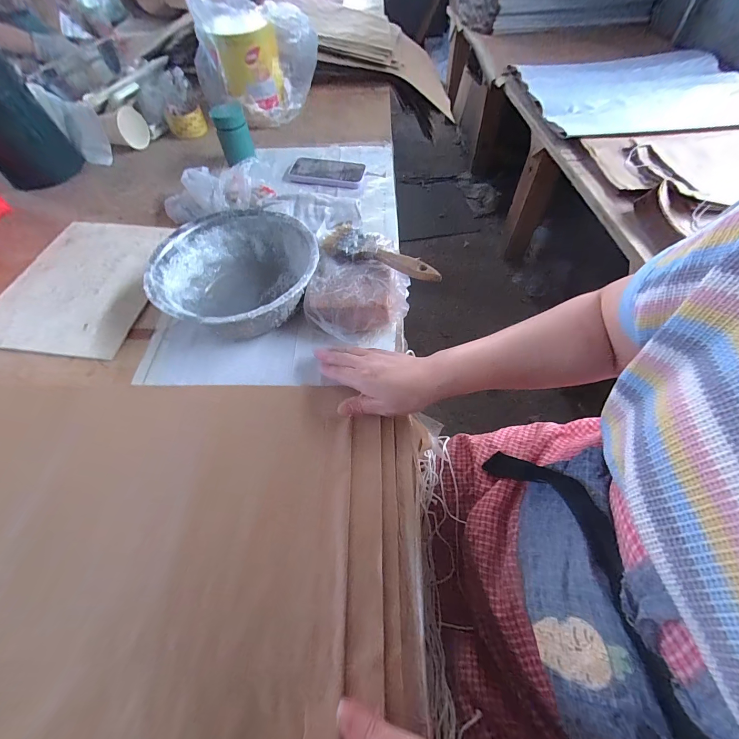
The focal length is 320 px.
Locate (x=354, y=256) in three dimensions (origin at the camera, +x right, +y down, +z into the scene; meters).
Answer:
(-0.021, -0.151, 0.435)

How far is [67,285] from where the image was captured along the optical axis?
50.6cm

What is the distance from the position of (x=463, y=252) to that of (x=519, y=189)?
31.5 cm

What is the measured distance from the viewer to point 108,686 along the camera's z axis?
25.5 centimetres

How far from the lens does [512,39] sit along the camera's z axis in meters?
1.544

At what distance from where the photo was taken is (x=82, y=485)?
357mm

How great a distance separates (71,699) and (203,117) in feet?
3.311

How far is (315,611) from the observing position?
274 mm

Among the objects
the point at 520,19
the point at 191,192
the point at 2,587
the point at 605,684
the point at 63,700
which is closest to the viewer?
the point at 605,684

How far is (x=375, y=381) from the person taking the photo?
13.54 inches

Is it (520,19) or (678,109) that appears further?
(520,19)

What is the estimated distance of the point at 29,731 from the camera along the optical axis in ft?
0.792

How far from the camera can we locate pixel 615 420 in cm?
27.0

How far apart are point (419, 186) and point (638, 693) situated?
2056mm

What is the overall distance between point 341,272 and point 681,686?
0.462m

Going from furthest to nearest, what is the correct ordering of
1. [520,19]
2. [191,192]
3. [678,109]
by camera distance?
[520,19] → [678,109] → [191,192]

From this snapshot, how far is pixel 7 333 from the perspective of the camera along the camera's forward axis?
0.456m

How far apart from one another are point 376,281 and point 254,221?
0.762 feet

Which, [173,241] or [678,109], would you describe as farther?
[678,109]

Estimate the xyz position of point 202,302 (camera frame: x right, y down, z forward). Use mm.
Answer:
(-250, -100, 483)

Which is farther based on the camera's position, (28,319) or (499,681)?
(28,319)

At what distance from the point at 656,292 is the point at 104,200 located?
89.3 cm

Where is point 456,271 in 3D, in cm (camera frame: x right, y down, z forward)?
(39.8, -45.0, 149.1)
